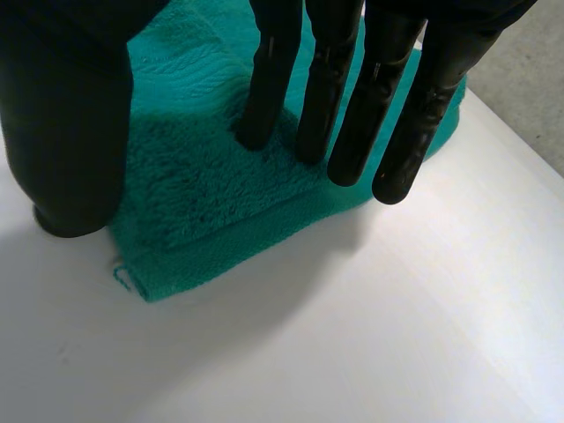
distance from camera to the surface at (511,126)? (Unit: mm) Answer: 572 mm
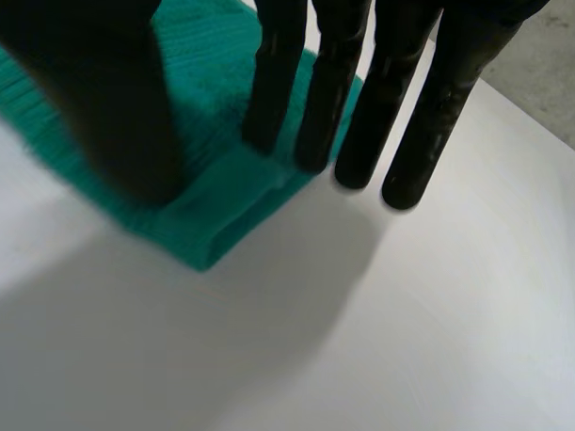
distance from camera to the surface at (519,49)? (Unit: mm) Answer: 536 mm
